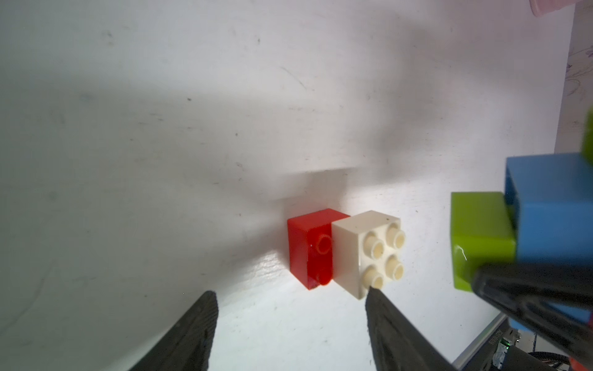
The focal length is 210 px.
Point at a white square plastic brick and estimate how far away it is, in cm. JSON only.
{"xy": [367, 236], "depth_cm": 9.5}
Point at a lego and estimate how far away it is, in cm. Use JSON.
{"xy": [482, 235], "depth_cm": 8.2}
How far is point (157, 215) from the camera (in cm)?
8.6
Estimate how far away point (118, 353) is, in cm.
8.4
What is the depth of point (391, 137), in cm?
14.8
